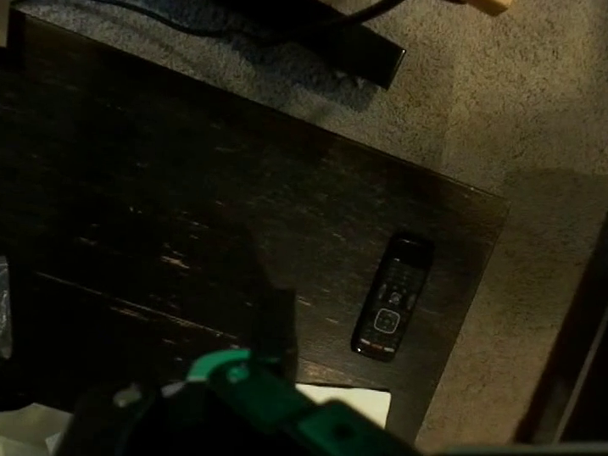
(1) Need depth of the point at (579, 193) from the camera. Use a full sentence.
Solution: The distance from the camera to the point at (579, 193) is 44.0 inches.
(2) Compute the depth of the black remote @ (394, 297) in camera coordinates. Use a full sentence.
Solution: From the viewpoint of this photo, the black remote @ (394, 297) is 29.3 inches away.
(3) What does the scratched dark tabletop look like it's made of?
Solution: Dark-stained wood
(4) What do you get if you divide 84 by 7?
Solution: Dividing 84 by 7 gives 12.
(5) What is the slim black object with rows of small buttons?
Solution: A remote control
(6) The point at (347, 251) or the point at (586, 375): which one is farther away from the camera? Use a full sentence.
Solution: In this photo, of the point at (347, 251) and the point at (586, 375), the more distant one is the point at (586, 375).
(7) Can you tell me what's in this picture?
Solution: A dark, scuffed table with a black remote control on it stands on a light carpet, with part of a green and black gripper at the bottom edge.
